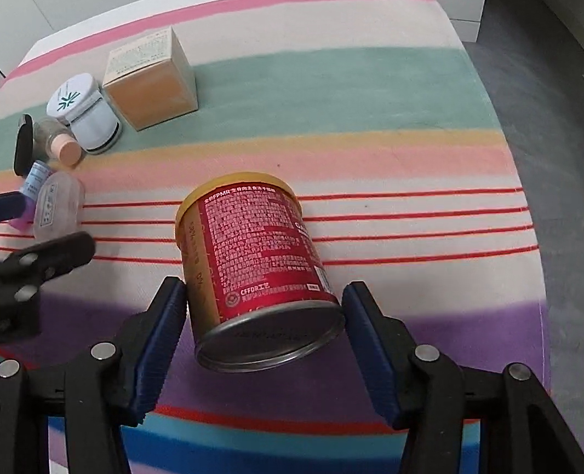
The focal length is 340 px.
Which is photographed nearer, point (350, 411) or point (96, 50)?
point (350, 411)

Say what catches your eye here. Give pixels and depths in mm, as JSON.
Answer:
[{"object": "yellow lid", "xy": [223, 183], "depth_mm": 124}, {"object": "striped cloth", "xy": [370, 112], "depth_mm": 199}]

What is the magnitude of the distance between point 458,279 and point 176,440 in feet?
0.530

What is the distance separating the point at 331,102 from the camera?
207mm

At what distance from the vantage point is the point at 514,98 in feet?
2.381

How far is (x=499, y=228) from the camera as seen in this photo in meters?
0.160

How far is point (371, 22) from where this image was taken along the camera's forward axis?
0.776 ft

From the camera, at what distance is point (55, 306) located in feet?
0.579

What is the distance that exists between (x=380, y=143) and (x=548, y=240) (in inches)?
25.60

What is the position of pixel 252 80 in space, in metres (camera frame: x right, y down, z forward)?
(-0.027, -0.113, 0.224)

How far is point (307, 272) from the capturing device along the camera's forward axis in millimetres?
110

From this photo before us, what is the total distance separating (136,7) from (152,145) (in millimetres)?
258

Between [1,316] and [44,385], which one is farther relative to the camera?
[1,316]

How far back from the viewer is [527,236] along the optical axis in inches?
6.12

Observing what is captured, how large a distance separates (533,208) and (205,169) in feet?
2.395

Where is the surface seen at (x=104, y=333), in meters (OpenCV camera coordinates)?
(-0.105, 0.058, 0.167)

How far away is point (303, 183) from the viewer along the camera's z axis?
7.35 inches

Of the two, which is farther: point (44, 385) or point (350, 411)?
point (350, 411)
